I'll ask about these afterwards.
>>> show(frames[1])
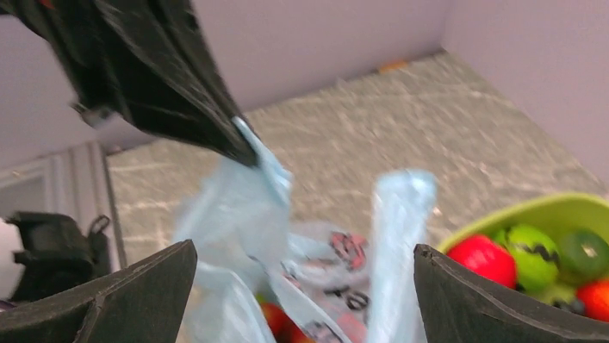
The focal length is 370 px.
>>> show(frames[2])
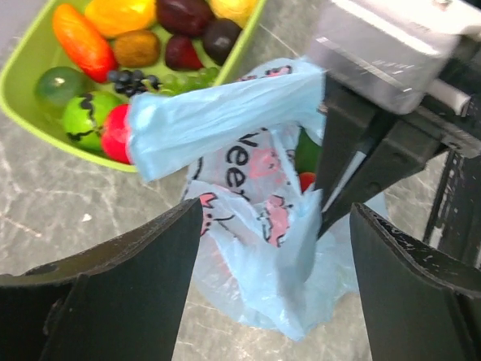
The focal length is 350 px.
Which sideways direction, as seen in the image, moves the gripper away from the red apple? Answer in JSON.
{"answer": "right"}

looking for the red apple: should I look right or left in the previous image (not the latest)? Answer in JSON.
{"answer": "right"}

